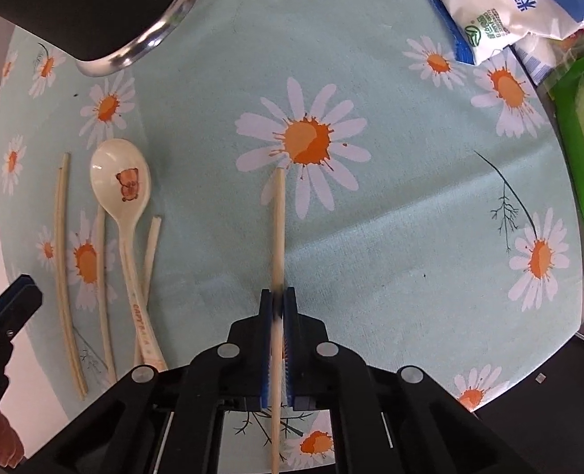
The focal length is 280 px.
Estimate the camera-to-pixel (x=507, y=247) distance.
approximately 11.8 cm
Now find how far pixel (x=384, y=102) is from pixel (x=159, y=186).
approximately 12.6 cm
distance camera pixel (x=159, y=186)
approximately 13.4 cm
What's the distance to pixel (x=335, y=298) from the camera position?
approximately 12.9 cm
